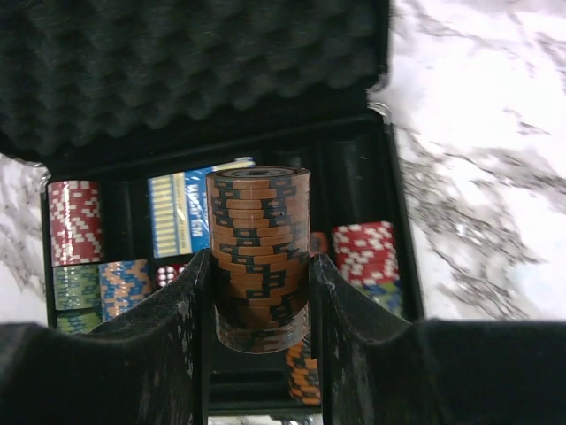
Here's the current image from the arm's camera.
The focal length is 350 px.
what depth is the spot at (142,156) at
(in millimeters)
273 millimeters
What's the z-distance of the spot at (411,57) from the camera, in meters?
0.269 meters
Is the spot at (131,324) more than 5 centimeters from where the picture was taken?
yes
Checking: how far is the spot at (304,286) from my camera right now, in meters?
0.102 meters
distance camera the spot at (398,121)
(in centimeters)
26.8 centimeters
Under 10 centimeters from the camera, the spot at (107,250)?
no
